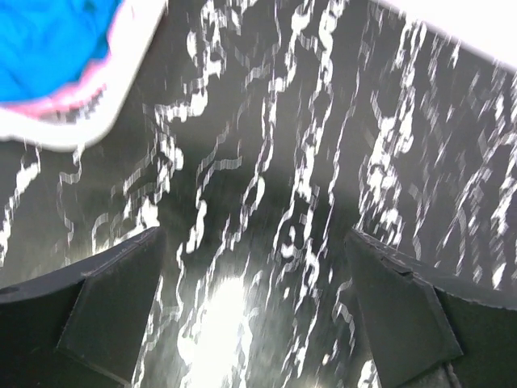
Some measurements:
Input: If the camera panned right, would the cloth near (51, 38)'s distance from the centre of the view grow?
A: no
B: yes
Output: B
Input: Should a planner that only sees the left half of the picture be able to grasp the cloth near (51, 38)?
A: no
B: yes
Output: B
